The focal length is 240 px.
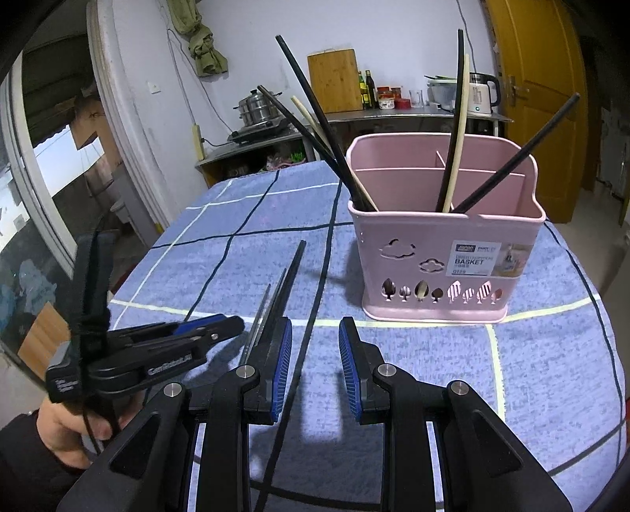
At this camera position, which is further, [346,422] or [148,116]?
[148,116]

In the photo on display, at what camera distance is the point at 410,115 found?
0.94 m

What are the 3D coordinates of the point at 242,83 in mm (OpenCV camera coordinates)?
(-491, -1276, 1298)

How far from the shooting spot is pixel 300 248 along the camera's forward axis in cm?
31.9

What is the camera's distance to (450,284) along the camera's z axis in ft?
0.55

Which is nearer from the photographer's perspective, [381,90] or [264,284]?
[264,284]

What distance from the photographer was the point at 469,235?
0.432ft

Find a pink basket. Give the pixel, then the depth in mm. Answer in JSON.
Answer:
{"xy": [445, 260], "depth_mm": 152}

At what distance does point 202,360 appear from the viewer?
0.14 meters

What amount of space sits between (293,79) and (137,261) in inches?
82.64

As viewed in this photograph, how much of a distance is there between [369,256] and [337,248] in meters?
0.12

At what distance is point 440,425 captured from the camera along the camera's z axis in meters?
0.06

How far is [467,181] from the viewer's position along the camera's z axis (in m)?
0.15

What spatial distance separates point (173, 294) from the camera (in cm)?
31.1

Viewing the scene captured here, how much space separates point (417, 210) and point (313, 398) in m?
0.17

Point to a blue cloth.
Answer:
(551,335)

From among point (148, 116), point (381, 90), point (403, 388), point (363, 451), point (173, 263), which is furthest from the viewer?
point (381, 90)

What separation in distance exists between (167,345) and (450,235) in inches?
7.61

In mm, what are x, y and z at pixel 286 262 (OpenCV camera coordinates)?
(-34, -4, 306)
